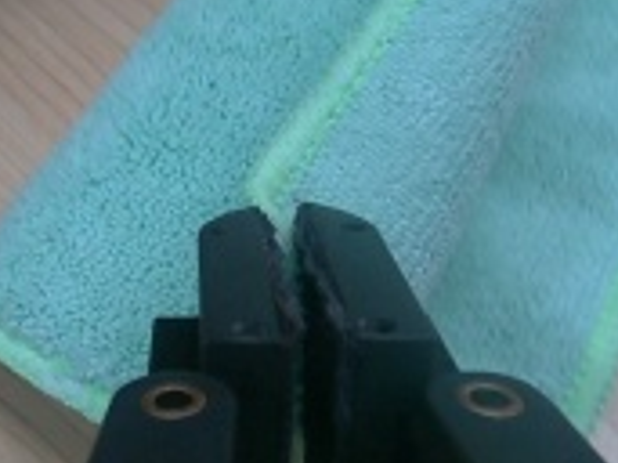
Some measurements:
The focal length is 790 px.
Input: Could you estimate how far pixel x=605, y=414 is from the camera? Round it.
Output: 15 cm
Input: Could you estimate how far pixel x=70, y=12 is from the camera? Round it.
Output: 21 cm
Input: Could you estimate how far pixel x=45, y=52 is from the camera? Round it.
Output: 20 cm
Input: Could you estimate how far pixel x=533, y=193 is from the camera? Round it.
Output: 17 cm
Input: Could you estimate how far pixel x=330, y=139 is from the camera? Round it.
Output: 12 cm
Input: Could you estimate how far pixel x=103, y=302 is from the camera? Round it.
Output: 16 cm
